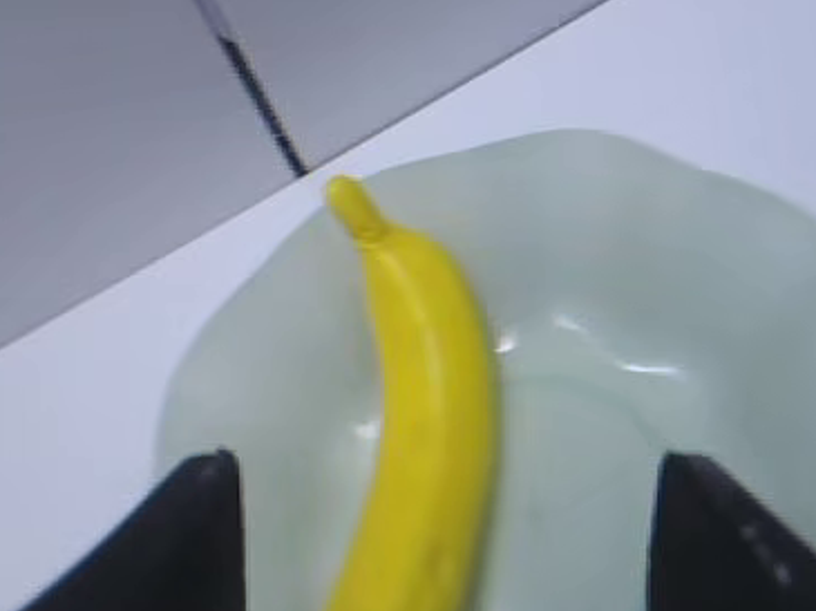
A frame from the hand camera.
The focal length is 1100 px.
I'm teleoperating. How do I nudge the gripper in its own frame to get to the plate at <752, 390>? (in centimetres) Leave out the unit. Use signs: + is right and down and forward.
[+9.8, +9.0, +19.3]
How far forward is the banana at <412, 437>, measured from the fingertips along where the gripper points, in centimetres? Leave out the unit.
18.3
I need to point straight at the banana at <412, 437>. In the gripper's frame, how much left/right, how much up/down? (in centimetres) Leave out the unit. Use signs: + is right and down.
[-0.5, +10.1]
